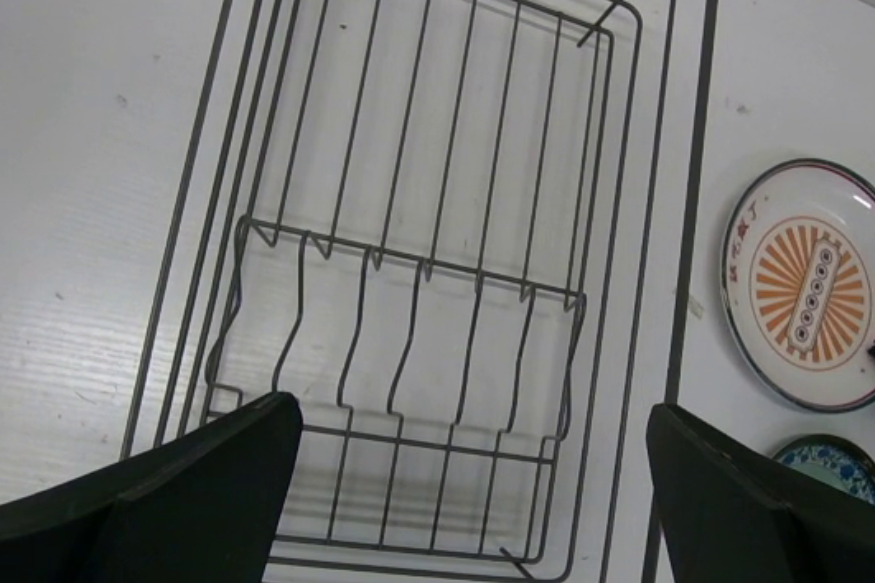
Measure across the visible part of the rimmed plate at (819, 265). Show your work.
Physical size ≈ 20.7 cm
Edges: (806, 160), (834, 411)
Size in the image = √((834 - 806)² + (411 - 160)²) = 253 px
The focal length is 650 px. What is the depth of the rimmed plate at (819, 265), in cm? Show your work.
Distance from the camera = focal length · physical size / size in the image = 650 · 20.7 / 253 = 53.2 cm
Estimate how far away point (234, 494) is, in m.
0.116
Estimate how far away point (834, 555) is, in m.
0.067
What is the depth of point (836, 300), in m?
0.529
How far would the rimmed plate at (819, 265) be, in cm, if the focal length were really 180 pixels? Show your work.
Distance from the camera = focal length · physical size / size in the image = 180 · 20.7 / 253 = 14.7 cm
